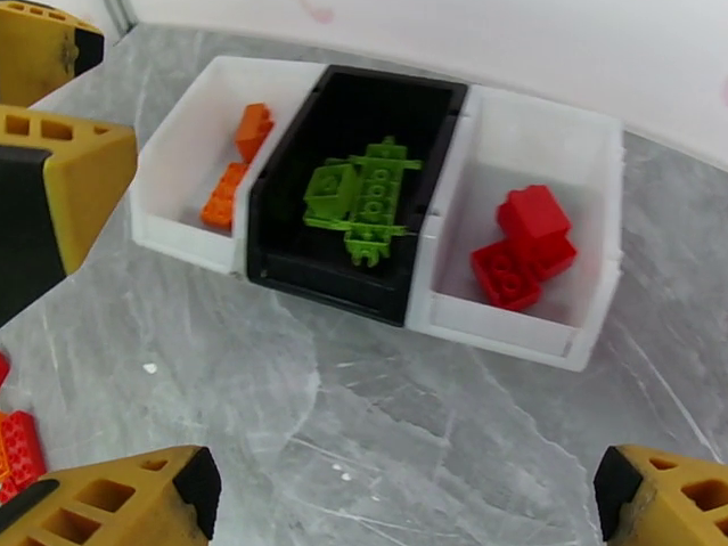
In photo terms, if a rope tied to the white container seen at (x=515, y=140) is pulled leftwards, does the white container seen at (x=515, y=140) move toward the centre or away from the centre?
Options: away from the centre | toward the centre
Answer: toward the centre
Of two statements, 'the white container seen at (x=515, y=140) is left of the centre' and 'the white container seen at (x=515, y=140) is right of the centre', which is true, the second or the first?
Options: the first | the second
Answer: the second
